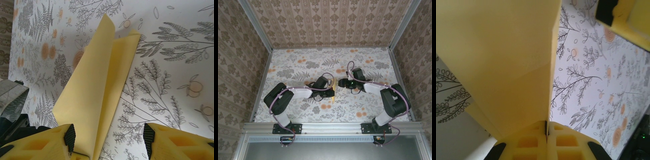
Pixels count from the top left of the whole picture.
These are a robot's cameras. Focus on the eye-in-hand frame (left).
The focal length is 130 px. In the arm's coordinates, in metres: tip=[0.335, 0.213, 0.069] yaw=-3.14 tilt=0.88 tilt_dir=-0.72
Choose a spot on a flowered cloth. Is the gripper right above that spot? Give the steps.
Flowered cloth: pixel (167, 76)
Where the gripper would land: (145, 117)
Offset right in the image ≈ 0.024 m
Offset up in the image ≈ 0.041 m
Image right, in the arm's axes = (cos(yaw), sin(yaw)) = (cos(-3.14), sin(-3.14)) = (-1.000, -0.002)
Image up, in the arm's axes = (-sin(yaw), cos(yaw)) = (0.002, -1.000)
Move = offset right × image right + offset up × image up = 0.024 × (-1.000, -0.002) + 0.041 × (0.002, -1.000) = (-0.024, -0.041) m
Target = tip + move = (0.335, 0.213) + (-0.024, -0.041) = (0.311, 0.172) m
Length of the move = √((-0.024)² + (-0.041)²) = 0.048 m
Lined up (within 0.02 m)? 0.048 ≥ 0.02, so no
